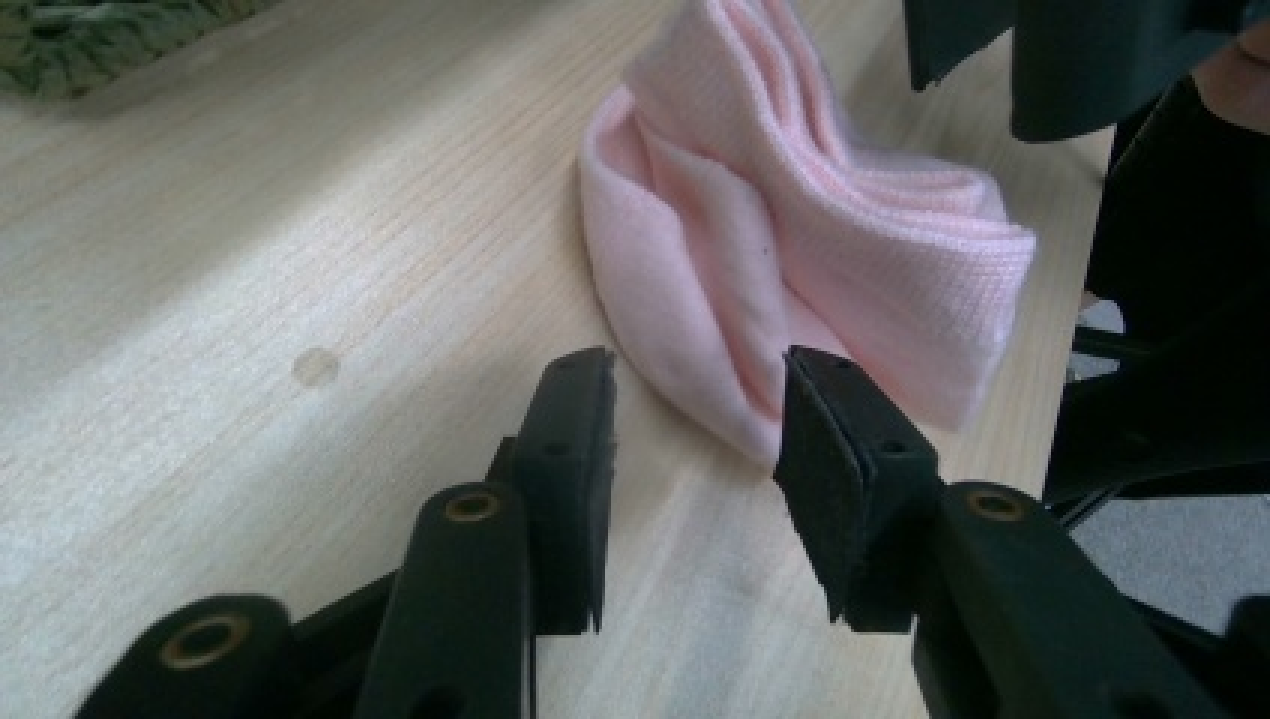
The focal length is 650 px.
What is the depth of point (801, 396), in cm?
8.7
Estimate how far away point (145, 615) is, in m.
0.078
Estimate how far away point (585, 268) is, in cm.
12.4
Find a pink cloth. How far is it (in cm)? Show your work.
Position in the image: (783, 235)
Opposite edges: (607, 98), (971, 410)
Size in pixels = √((971 − 607)² + (410 − 98)²) = 479 px
True size ≈ 9.0 cm
Depth = focal length × true size ÷ size in pixels = 650 × 9.0 ÷ 479 = 12.2 cm
